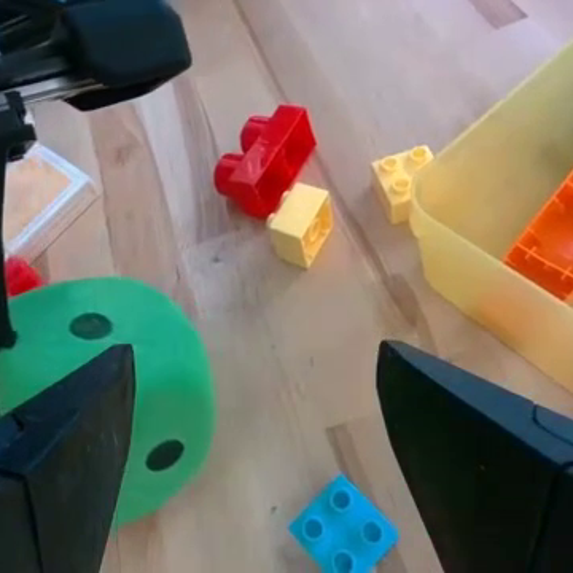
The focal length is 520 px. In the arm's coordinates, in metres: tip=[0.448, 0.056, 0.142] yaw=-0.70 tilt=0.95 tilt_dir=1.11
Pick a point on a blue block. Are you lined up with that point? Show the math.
Blue block: at (343, 526)
Spot straight below the gripper: (340, 485)
Gap right in the picture ≈ -0.001 m
Gap up in the picture ≈ -0.015 m
Picture right, in the arm's axes = (cos(yaw), sin(yaw)) = (cos(-0.70), sin(-0.70)) = (0.765, -0.644)
Picture up, in the arm's axes = (-sin(yaw), cos(yaw)) = (0.644, 0.765)
Move = gap right * picture right + gap up * picture up = -0.001 * (0.765, -0.644) + (-0.015) * (0.644, 0.765) = (-0.010, -0.011) m
New position = tip + move = (0.448, 0.056) + (-0.010, -0.011) = (0.438, 0.045) m
Distance to move = sqrt((-0.010)^2 + (-0.011)^2) = 0.015 m
Lined up (within 0.02 m)? 0.015 < 0.02, so yes
